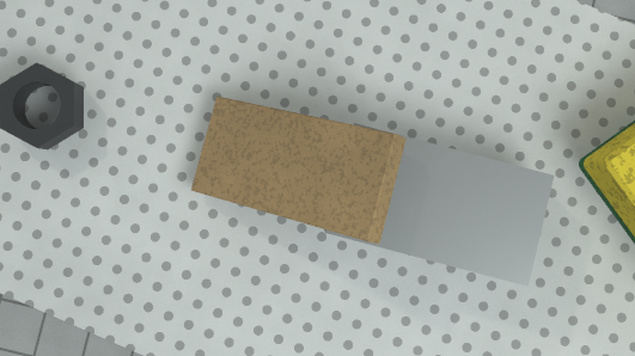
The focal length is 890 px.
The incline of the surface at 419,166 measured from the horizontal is 0 deg.
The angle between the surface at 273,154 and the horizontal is 32 deg.
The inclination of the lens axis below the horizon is 89 deg.
